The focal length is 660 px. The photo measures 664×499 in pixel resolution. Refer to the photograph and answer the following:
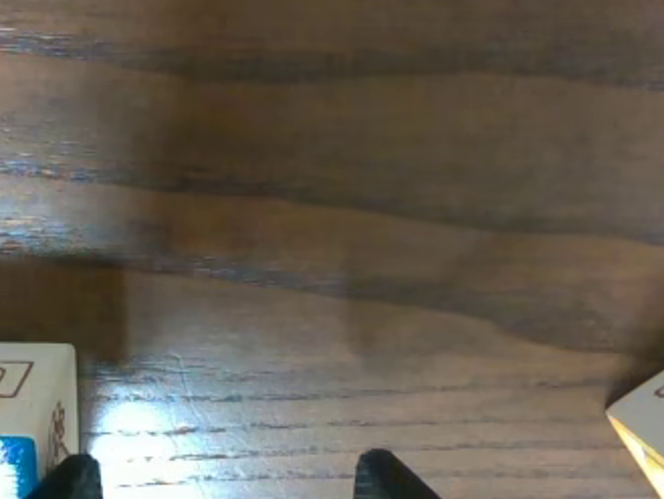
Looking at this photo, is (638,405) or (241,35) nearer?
(241,35)

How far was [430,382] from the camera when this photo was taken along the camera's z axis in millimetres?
121

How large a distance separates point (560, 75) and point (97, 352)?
89 mm

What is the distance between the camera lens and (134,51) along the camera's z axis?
9.8 centimetres

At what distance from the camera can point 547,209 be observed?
0.118 meters

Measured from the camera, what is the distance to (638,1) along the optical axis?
112mm

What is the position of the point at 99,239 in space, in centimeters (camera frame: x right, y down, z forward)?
(-3.8, -0.2, 10.3)

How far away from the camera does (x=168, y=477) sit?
116 millimetres

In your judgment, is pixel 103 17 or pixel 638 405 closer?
pixel 103 17

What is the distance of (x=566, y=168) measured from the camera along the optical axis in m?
0.117

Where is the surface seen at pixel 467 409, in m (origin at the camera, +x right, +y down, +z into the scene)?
(0.024, 0.029, 0.124)

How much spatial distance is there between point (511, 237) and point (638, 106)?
0.029 m

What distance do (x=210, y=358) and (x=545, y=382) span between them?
0.200 ft

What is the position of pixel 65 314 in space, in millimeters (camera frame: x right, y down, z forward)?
(-45, 11, 105)

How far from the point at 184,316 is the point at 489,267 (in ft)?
0.173

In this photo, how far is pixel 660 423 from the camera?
11.9 centimetres

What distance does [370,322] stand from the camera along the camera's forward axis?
0.116 m

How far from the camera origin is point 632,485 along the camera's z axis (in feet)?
0.444

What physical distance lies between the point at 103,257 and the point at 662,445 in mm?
96

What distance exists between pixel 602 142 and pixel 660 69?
0.014 metres
